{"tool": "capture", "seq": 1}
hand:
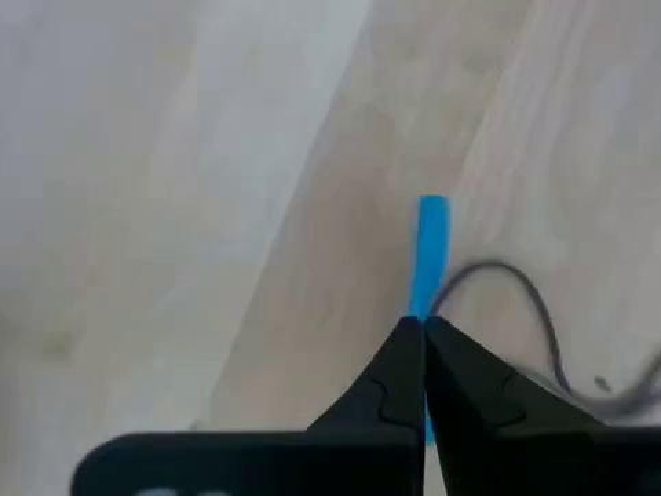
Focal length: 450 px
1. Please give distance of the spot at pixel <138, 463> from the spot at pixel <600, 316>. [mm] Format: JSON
{"result_mm": 154}
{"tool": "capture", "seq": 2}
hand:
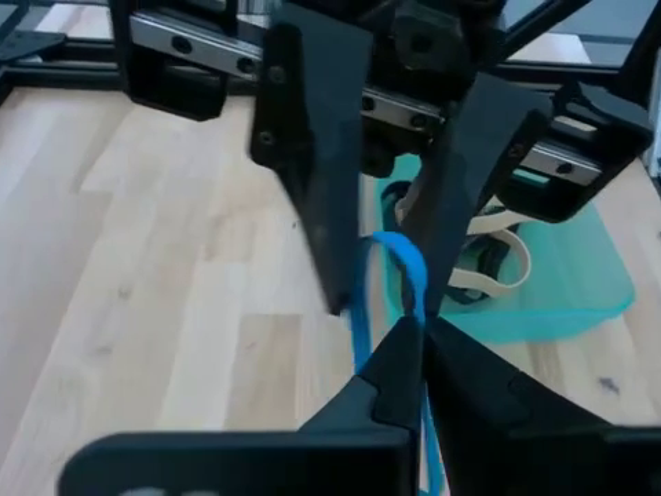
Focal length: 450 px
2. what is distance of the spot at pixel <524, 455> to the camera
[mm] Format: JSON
{"result_mm": 49}
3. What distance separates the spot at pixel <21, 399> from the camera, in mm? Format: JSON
{"result_mm": 337}
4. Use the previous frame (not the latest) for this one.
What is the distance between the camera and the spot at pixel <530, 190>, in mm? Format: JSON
{"result_mm": 143}
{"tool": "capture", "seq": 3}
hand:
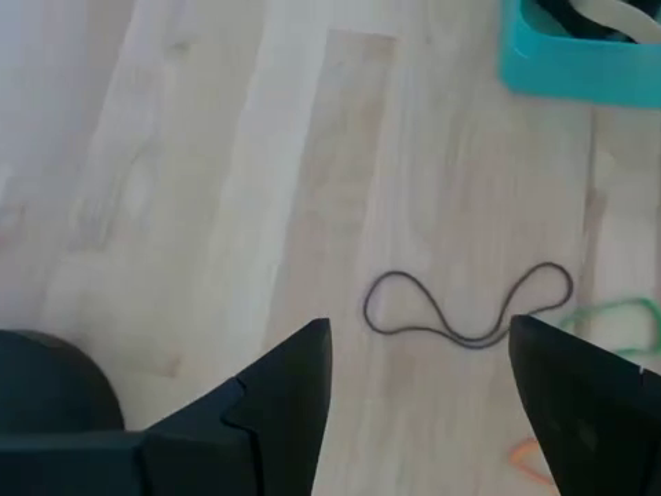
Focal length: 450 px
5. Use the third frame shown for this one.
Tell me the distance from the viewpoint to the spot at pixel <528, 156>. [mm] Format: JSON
{"result_mm": 281}
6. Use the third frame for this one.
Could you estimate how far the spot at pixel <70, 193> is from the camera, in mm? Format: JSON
{"result_mm": 305}
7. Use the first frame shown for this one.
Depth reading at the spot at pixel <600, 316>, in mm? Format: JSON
{"result_mm": 146}
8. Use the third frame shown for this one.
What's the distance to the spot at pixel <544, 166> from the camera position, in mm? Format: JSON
{"result_mm": 279}
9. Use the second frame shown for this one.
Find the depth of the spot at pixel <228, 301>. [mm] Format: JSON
{"result_mm": 380}
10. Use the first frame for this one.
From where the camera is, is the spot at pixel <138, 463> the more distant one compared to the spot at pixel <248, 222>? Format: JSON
{"result": false}
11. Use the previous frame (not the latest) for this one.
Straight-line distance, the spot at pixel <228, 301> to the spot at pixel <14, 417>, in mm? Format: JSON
{"result_mm": 162}
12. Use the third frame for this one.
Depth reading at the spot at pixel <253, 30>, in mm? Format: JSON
{"result_mm": 318}
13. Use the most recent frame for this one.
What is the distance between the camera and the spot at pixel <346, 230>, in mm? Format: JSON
{"result_mm": 282}
